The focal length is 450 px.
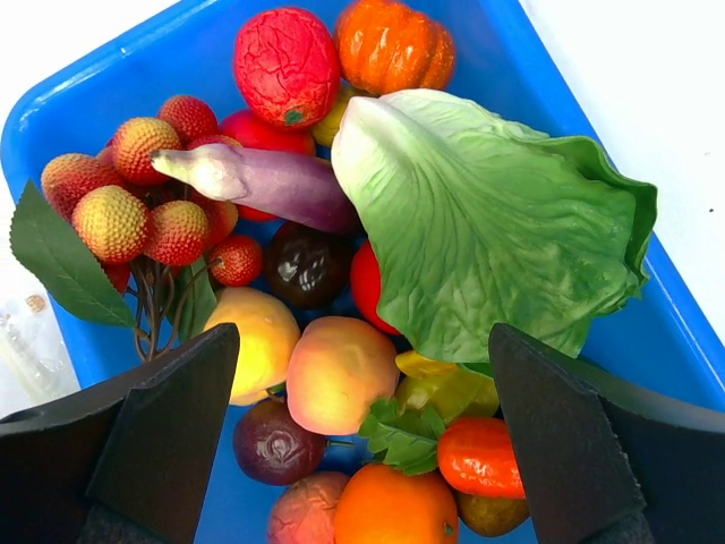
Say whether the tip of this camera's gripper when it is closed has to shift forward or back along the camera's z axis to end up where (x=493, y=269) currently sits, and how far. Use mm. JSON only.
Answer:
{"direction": "forward", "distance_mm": 24}

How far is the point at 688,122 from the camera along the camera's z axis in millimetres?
329

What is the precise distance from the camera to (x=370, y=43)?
25.4 cm

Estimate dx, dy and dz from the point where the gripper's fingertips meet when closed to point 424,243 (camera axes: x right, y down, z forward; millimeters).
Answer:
(26, -34, 38)

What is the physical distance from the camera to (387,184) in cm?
20.9

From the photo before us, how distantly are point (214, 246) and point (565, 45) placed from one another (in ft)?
1.019

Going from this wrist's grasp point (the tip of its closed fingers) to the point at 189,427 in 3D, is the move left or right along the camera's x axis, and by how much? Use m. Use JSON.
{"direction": "left", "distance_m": 0.042}

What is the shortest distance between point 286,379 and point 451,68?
0.228 meters

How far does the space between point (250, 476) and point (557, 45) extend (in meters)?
0.398

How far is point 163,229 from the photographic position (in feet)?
0.783

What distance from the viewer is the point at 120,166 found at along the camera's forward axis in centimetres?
23.9

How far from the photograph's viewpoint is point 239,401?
30.4cm

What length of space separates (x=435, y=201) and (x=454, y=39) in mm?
143

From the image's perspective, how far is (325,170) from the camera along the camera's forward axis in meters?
0.272

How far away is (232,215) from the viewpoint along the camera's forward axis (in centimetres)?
29.1

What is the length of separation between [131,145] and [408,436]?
0.745 ft

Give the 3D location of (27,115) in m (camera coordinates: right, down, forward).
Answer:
(-0.207, -0.099, 0.267)

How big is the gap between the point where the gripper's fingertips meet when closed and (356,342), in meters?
0.131

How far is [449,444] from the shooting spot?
25.8cm

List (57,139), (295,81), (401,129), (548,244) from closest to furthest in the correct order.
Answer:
(548,244) → (401,129) → (295,81) → (57,139)

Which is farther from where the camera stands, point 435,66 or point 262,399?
point 262,399

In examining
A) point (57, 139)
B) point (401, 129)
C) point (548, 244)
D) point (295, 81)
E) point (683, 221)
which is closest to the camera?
point (548, 244)

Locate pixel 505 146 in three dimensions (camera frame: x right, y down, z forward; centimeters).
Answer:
(6.2, -5.8, 19.8)

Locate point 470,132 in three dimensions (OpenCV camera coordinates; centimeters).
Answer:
(4.8, -6.6, 20.3)

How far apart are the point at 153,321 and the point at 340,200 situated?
13.3 centimetres

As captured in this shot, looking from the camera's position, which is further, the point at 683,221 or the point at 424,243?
the point at 683,221

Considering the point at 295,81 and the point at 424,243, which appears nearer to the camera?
the point at 424,243
